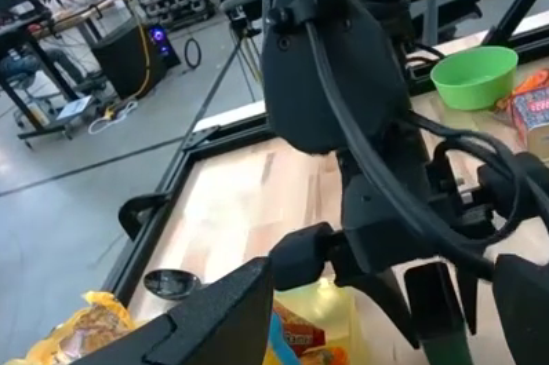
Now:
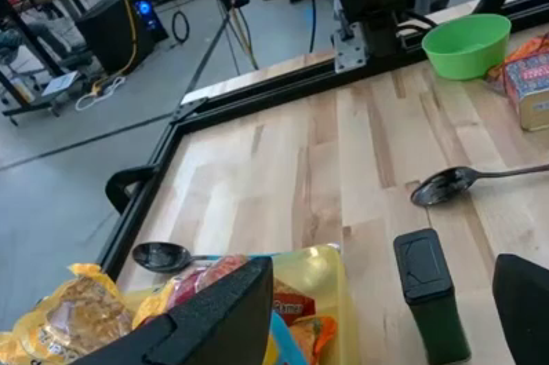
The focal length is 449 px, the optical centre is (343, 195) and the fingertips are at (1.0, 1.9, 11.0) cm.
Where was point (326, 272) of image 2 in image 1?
[335, 302]
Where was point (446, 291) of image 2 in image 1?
[456, 325]
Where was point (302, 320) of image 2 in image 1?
[312, 351]
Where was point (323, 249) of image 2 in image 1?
[333, 281]
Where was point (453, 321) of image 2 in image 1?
[463, 355]
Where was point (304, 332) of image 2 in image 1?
[314, 364]
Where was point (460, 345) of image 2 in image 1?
out of view
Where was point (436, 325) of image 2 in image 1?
[446, 359]
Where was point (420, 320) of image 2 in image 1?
[430, 353]
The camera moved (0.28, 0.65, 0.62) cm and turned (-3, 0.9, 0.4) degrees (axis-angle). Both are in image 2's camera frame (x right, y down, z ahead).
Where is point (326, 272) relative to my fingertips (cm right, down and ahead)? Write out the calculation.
Match in image 1: (335, 302)
Lens distortion: small
Corrected for the turn = (335, 302) rotated by (3, -0.9, -0.4) degrees = (329, 278)
Shift in y = 278 - 272 = 6 px, too small to triangulate
Depth by eye ≈ 35.9 cm
Right of the camera = (x - centre x) × depth / focal length = (326 - 343) × 35.9 / 449 = -1.4 cm
Down from the camera = (y - centre y) × depth / focal length = (272 - 195) × 35.9 / 449 = 6.2 cm
Offset = (right, down, depth) - fingertips = (-1.4, 6.2, 35.9) - (1.0, 1.9, 11.0) = (-2.4, 4.3, 24.9) cm
Between the fingers? no
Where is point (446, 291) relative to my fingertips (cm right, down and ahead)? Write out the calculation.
Match in image 1: (456, 325)
Lens distortion: small
Corrected for the turn = (456, 325) rotated by (3, -0.9, -0.4) degrees = (448, 299)
Shift in y = 299 - 291 = 8 px, too small to triangulate
Depth by eye ≈ 26.5 cm
Right of the camera = (x - centre x) × depth / focal length = (446 - 343) × 26.5 / 449 = 6.1 cm
Down from the camera = (y - centre y) × depth / focal length = (291 - 195) × 26.5 / 449 = 5.7 cm
Offset = (right, down, depth) - fingertips = (6.1, 5.7, 26.5) - (1.0, 1.9, 11.0) = (5.1, 3.8, 15.5) cm
Between the fingers? no
